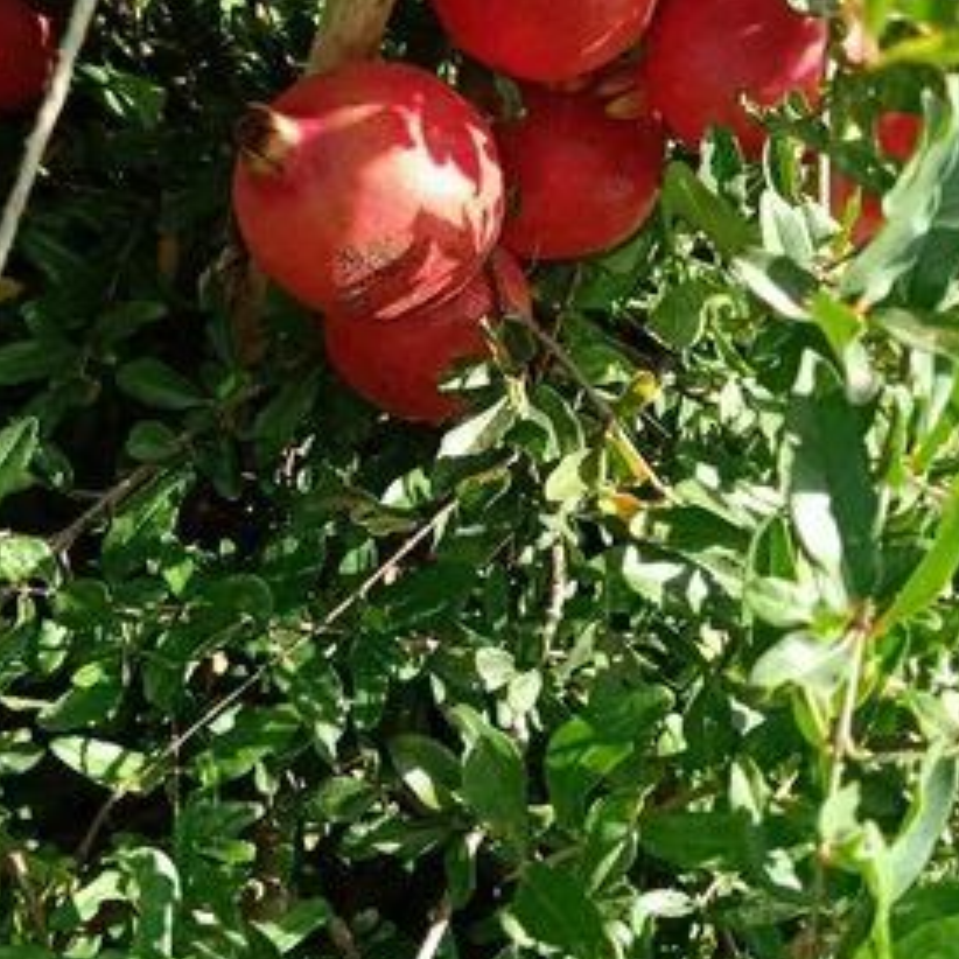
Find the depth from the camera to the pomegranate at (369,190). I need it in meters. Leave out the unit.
1.023

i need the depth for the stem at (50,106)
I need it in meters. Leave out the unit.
0.776

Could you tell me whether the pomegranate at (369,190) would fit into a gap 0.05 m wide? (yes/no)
No

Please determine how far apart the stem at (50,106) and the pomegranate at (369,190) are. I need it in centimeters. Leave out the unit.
25.7

